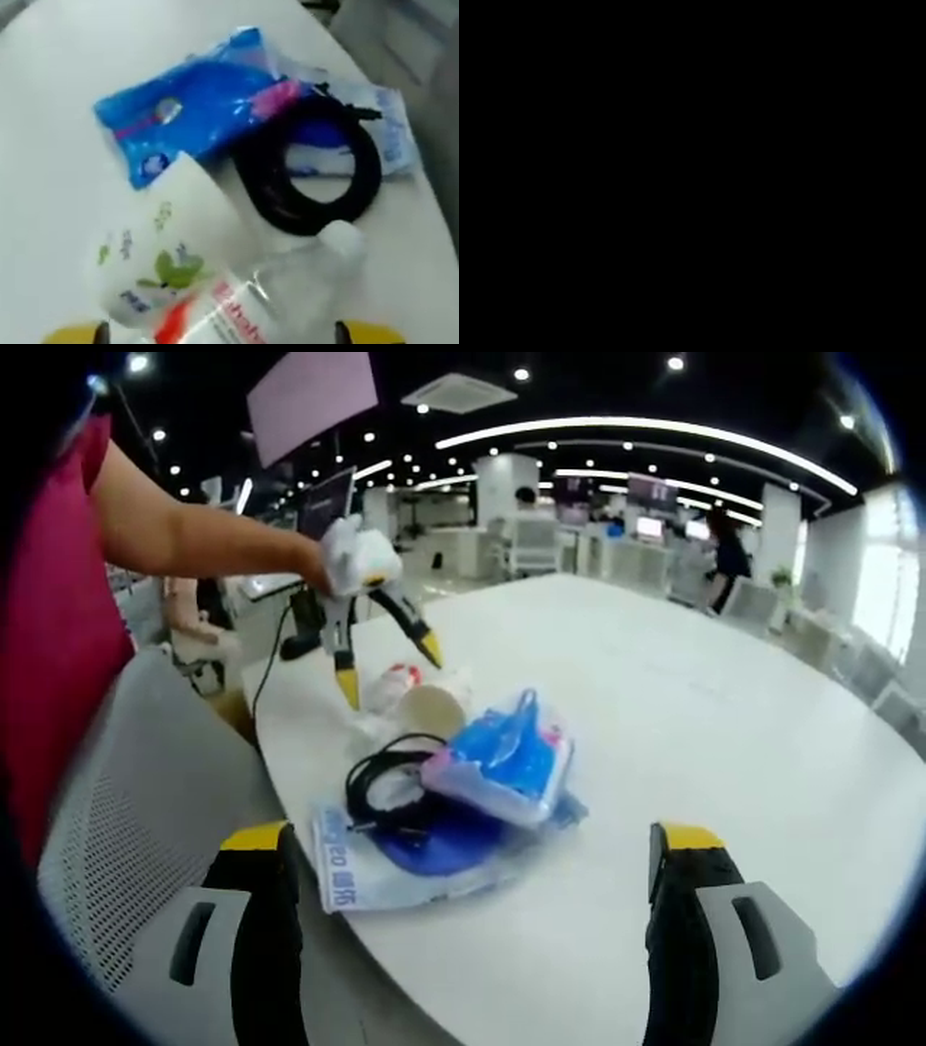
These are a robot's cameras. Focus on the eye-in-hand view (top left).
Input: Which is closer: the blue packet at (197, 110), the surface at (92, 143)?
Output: the blue packet at (197, 110)
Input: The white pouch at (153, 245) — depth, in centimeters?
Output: 11.0 cm
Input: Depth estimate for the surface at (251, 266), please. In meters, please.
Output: 0.115 m
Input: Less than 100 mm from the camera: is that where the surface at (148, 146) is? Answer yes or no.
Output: no
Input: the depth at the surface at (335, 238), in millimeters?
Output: 130 mm
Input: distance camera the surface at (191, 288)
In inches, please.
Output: 4.3 in
